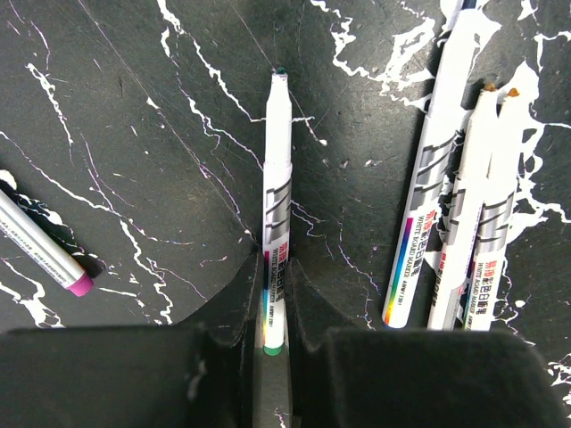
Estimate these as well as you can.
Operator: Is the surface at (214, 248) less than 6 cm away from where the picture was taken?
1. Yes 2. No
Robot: 2.
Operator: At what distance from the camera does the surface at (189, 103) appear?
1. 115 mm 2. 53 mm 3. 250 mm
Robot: 1.
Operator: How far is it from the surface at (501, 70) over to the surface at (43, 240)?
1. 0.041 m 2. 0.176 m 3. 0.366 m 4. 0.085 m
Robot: 2.
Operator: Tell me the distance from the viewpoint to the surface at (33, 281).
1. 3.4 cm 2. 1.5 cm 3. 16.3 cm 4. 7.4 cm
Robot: 3.
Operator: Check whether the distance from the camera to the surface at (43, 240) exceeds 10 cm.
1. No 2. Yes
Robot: 2.
